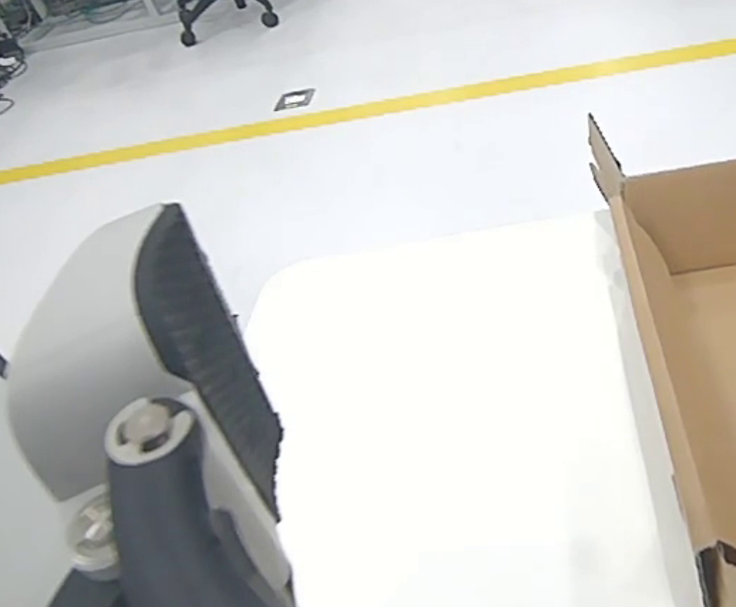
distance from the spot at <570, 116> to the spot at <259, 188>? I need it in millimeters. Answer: 909 mm
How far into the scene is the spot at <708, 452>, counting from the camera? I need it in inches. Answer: 11.2 in
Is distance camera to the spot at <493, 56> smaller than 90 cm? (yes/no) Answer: No
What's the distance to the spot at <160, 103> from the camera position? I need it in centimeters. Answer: 269.1 cm
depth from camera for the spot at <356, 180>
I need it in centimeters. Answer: 192.0 cm
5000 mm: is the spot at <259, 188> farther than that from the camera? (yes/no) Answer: No
